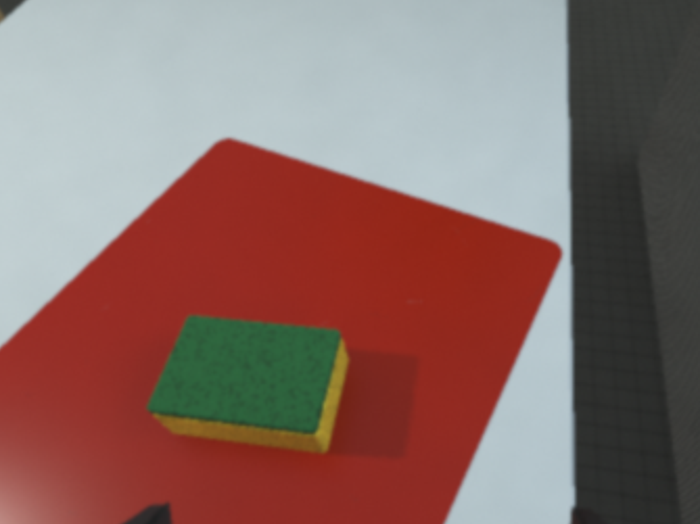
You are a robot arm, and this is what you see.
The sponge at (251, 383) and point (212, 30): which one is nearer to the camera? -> sponge at (251, 383)
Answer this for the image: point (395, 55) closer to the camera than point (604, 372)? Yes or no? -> Yes
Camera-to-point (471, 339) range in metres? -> 0.328
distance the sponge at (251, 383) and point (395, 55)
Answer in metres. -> 0.379
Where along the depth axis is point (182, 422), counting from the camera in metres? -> 0.297
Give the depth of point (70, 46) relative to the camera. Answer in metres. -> 0.627
